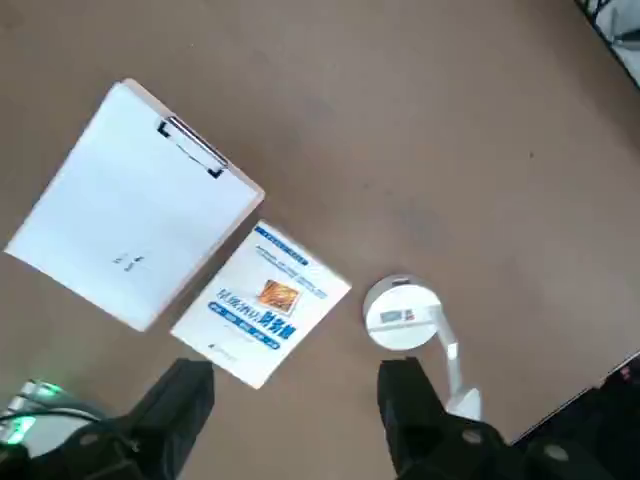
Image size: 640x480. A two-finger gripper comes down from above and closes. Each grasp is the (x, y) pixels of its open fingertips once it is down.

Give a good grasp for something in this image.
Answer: [[439, 359], [463, 360]]

